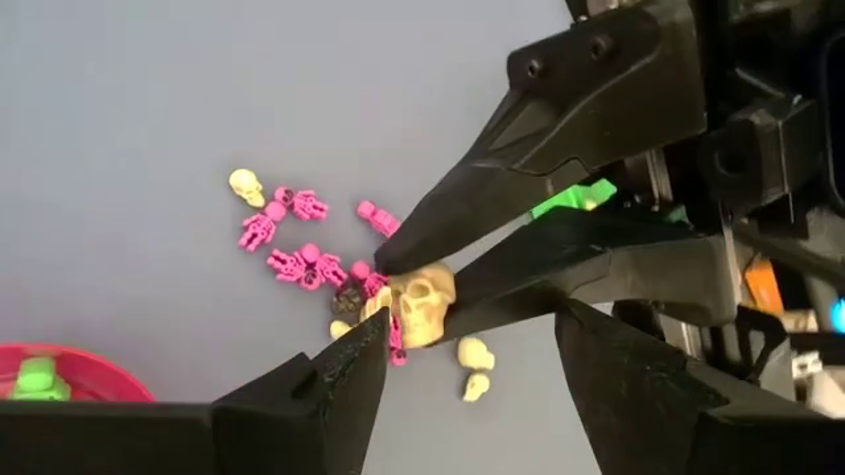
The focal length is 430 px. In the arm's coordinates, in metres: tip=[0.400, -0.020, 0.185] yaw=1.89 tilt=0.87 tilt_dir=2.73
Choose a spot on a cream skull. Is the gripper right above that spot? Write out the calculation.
Cream skull: at (424, 288)
Where the gripper would land: (465, 316)
Gap right in the image ≈ -0.014 m
Gap up in the image ≈ 0.006 m
Image right, in the arm's axes = (cos(yaw), sin(yaw)) = (cos(1.89), sin(1.89)) = (-0.314, 0.949)
Image up, in the arm's axes = (-sin(yaw), cos(yaw)) = (-0.949, -0.314)
Move = gap right × image right + gap up × image up = -0.014 × (-0.314, 0.949) + 0.006 × (-0.949, -0.314) = (-0.001, -0.015) m
Target = tip + move = (0.400, -0.020) + (-0.001, -0.015) = (0.399, -0.035) m
Distance to move = √((-0.001)² + (-0.015)²) = 0.015 m
Lined up (within 0.02 m)? 0.015 < 0.02, so yes
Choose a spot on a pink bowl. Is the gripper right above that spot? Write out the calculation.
Pink bowl: at (101, 381)
Where the gripper would land: (465, 316)
Gap right in the image ≈ -0.069 m
Gap up in the image ≈ -0.023 m
Image right, in the arm's axes = (cos(yaw), sin(yaw)) = (cos(1.89), sin(1.89)) = (-0.314, 0.949)
Image up, in the arm's axes = (-sin(yaw), cos(yaw)) = (-0.949, -0.314)
Move = gap right × image right + gap up × image up = -0.069 × (-0.314, 0.949) + (-0.023) × (-0.949, -0.314) = (0.043, -0.058) m
Target = tip + move = (0.400, -0.020) + (0.043, -0.058) = (0.443, -0.078) m
Distance to move = √(0.043² + (-0.058)²) = 0.072 m
Lined up (within 0.02 m)? 0.072 ≥ 0.02, so no
